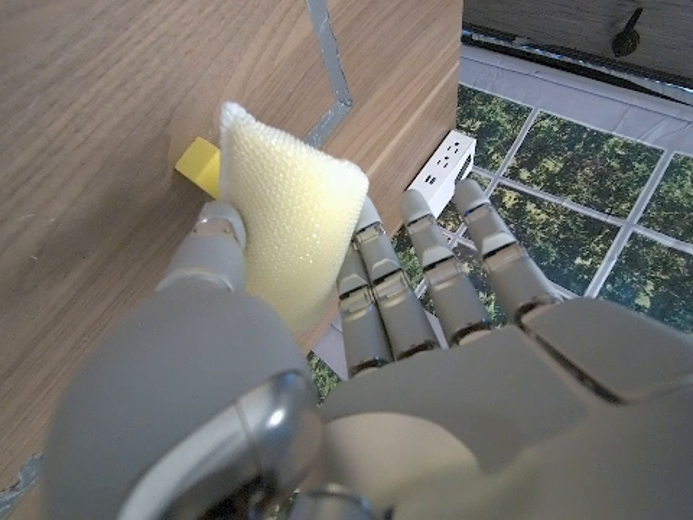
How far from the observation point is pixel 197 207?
24.2 cm

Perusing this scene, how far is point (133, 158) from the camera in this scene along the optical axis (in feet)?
0.65

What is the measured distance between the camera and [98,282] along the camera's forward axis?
21.5 centimetres

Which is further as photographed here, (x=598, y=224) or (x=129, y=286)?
(x=598, y=224)

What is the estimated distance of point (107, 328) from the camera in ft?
0.77

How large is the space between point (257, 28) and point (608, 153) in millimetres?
535

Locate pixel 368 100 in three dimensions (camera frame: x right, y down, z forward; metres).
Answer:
(0.024, -0.151, 0.334)

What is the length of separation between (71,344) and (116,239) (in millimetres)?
73

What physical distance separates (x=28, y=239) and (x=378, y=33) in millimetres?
296

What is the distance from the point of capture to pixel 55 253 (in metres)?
0.19

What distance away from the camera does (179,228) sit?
0.24m

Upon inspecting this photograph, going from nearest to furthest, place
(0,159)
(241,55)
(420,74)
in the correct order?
(0,159) → (241,55) → (420,74)

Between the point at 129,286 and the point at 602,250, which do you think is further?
the point at 602,250

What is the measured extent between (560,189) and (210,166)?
51.2 centimetres

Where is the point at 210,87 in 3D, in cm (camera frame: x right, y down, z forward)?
(-8.6, -10.1, 21.2)

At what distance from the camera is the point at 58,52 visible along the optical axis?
0.16m

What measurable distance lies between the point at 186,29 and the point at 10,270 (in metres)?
0.15

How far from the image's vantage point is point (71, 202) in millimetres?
185

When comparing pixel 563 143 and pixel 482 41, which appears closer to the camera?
pixel 563 143

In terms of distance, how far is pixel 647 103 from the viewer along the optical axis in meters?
0.48

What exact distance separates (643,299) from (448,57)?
0.38 meters

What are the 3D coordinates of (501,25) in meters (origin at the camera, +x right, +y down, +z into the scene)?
(0.712, -0.982, 1.450)

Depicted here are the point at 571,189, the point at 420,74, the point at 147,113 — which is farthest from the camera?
the point at 571,189
